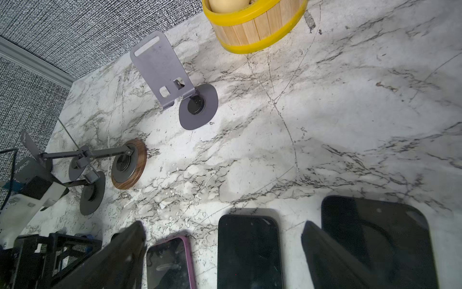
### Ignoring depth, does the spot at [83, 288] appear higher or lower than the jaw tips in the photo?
lower

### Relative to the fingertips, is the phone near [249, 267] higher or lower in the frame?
lower

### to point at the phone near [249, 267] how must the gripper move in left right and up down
right by 25mm and down by 103mm

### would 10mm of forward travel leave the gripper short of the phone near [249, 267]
yes

